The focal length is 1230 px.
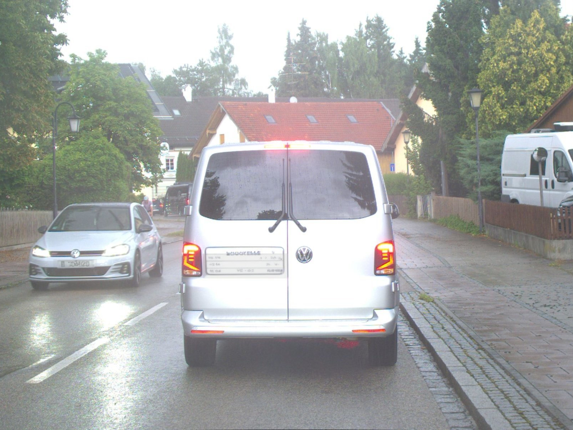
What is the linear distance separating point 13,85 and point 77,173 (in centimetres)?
2570

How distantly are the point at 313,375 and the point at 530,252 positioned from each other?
1781 cm

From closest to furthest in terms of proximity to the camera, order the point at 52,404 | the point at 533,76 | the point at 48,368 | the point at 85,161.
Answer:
the point at 52,404 < the point at 48,368 < the point at 533,76 < the point at 85,161

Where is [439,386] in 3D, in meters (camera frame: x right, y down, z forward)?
(1.20, 1.34, 9.65)

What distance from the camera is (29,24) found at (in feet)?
97.4

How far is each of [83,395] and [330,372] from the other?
1953mm

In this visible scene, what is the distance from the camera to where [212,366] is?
9910 mm

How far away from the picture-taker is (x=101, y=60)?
63.5 meters

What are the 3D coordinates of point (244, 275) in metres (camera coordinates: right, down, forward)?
(-0.34, 0.49, 9.89)

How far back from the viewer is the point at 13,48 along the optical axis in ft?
95.5

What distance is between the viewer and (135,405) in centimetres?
935

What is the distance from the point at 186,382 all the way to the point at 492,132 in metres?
29.3

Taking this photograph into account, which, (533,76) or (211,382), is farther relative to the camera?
(533,76)

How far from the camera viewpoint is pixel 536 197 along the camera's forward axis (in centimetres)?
3139

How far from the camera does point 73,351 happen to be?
1204cm

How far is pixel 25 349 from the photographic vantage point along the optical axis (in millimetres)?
12218

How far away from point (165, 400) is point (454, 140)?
34.6m

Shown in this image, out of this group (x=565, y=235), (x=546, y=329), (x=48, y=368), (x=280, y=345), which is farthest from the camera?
(x=565, y=235)

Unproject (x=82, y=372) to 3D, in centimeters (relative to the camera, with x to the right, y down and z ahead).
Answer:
(-178, 136, 1074)

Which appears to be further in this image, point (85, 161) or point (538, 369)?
point (85, 161)

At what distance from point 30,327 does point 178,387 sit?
15.8 ft

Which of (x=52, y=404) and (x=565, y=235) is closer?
(x=52, y=404)

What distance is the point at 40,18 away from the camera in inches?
1225
